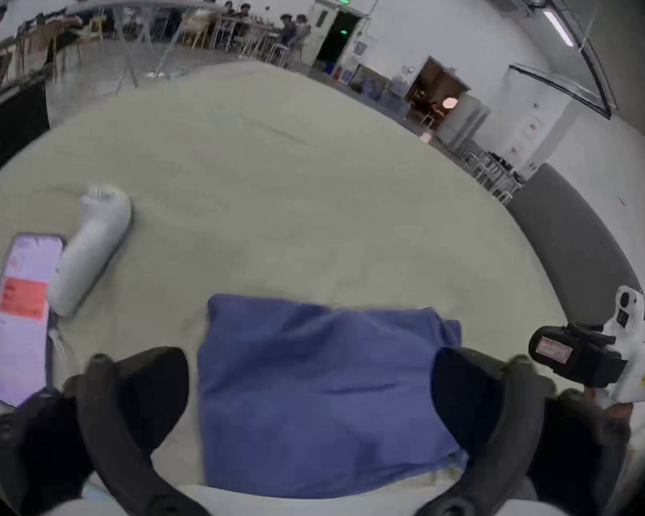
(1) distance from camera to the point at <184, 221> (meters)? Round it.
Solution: 0.21
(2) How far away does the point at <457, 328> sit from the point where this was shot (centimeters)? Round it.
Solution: 30
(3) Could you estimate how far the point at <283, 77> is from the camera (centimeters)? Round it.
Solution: 76
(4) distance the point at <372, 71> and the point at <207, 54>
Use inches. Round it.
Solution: 167
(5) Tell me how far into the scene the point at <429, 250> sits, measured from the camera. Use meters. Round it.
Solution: 0.39
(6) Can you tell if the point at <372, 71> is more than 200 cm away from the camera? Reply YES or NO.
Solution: YES
